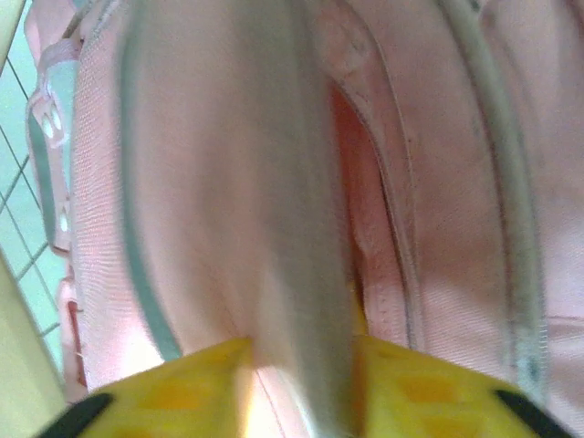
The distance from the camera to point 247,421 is 3.2 inches.
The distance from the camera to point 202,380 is 2.7 inches.
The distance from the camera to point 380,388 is 2.5 inches.
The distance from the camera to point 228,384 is 2.6 inches.
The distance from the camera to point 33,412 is 23.6 inches.
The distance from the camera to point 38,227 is 19.5 inches.
